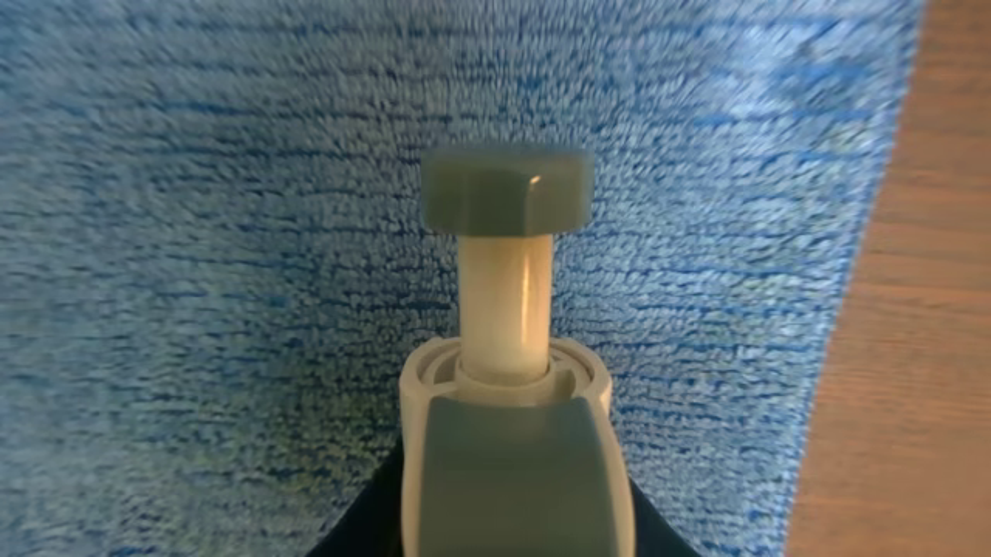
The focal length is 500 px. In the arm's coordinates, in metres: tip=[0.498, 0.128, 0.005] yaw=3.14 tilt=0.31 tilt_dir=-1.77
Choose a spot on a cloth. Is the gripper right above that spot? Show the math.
Cloth: pixel (203, 232)
Spot straight below the gripper: (486, 439)
Offset right in the picture ≈ -0.057 m
Offset up in the picture ≈ 0.044 m
Picture right, in the arm's axes = (cos(yaw), sin(yaw)) = (cos(3.14), sin(3.14)) = (-1.000, 0.002)
Picture up, in the arm's axes = (-sin(yaw), cos(yaw)) = (-0.002, -1.000)
Move = offset right × picture right + offset up × picture up = -0.057 × (-1.000, 0.002) + 0.044 × (-0.002, -1.000) = (0.057, -0.044) m
New position = tip + move = (0.498, 0.128) + (0.057, -0.044) = (0.555, 0.084) m
Length of the move = √(0.057² + (-0.044)²) = 0.072 m
Lined up (within 0.02 m)? 0.072 ≥ 0.02, so no
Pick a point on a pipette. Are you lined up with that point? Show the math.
Pipette: pixel (510, 294)
Spot straight below the gripper: (486, 439)
Offset right in the picture ≈ 0.003 m
Offset up in the picture ≈ 0.037 m
Picture right, in the arm's axes = (cos(yaw), sin(yaw)) = (cos(3.14), sin(3.14)) = (-1.000, 0.002)
Picture up, in the arm's axes = (-sin(yaw), cos(yaw)) = (-0.002, -1.000)
Move = offset right × picture right + offset up × picture up = 0.003 × (-1.000, 0.002) + 0.037 × (-0.002, -1.000) = (-0.003, -0.037) m
New position = tip + move = (0.498, 0.128) + (-0.003, -0.037) = (0.495, 0.091) m
Length of the move = √((-0.003)² + (-0.037)²) = 0.037 m
Lined up (within 0.02 m)? 0.037 ≥ 0.02, so no
